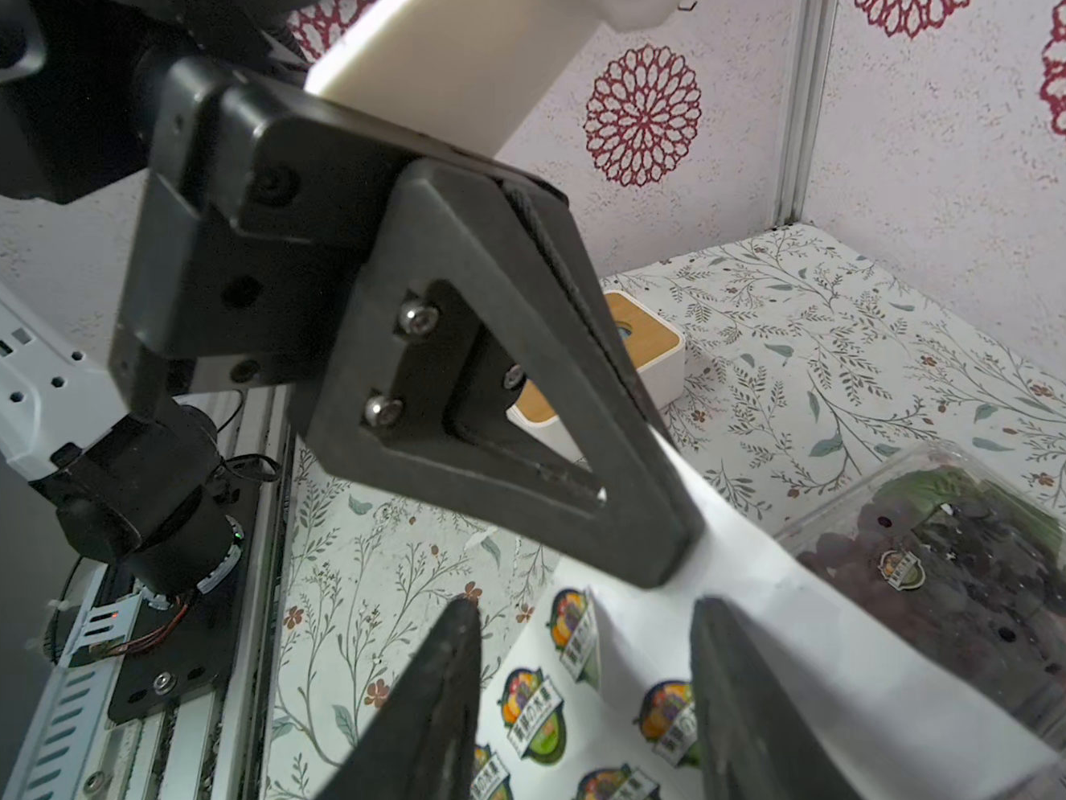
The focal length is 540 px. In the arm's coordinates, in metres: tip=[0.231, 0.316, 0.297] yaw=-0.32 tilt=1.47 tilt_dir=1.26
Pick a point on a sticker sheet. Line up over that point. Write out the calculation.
Sticker sheet: at (822, 628)
Spot straight below the gripper: (596, 683)
Gap right in the picture ~ 0.039 m
Gap up in the picture ~ -0.003 m
Picture right, in the arm's axes = (cos(yaw), sin(yaw)) = (cos(-0.32), sin(-0.32)) = (0.949, -0.315)
Picture up, in the arm's axes = (-sin(yaw), cos(yaw)) = (0.315, 0.949)
Move = gap right * picture right + gap up * picture up = 0.039 * (0.949, -0.315) + (-0.003) * (0.315, 0.949) = (0.036, -0.015) m
New position = tip + move = (0.231, 0.316) + (0.036, -0.015) = (0.267, 0.301) m
Length of the move = sqrt(0.036**2 + (-0.015)**2) = 0.039 m
Lined up before the move (within 0.02 m)? 0.039 >= 0.02, so no
